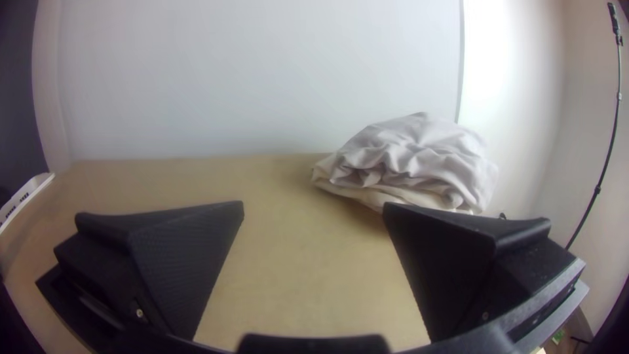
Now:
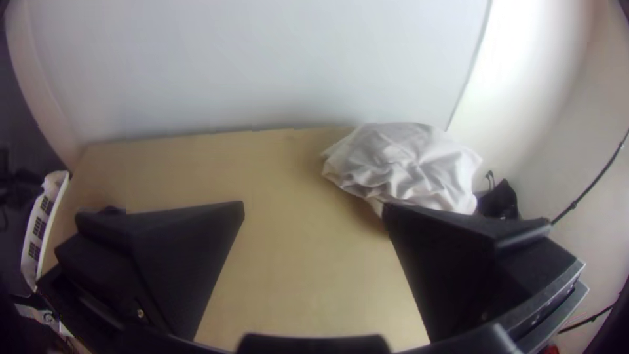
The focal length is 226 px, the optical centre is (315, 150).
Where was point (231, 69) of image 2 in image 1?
[229, 98]
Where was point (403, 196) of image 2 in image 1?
[406, 168]
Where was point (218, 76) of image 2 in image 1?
[216, 104]
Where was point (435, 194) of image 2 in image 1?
[445, 159]
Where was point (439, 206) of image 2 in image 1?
[455, 173]
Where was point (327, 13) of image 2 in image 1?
[317, 44]
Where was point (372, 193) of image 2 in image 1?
[369, 178]
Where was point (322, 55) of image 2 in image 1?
[314, 85]
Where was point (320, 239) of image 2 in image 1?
[306, 242]
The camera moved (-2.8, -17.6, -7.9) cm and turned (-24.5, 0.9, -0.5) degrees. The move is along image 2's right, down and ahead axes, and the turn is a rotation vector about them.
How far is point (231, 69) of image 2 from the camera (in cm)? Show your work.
In image 1: (229, 98)
Lens distortion: too large to triangulate
Estimated depth ≈ 58.9 cm
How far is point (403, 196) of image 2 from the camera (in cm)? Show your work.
In image 1: (406, 168)
Lens distortion: too large to triangulate
Estimated depth ≈ 35.6 cm
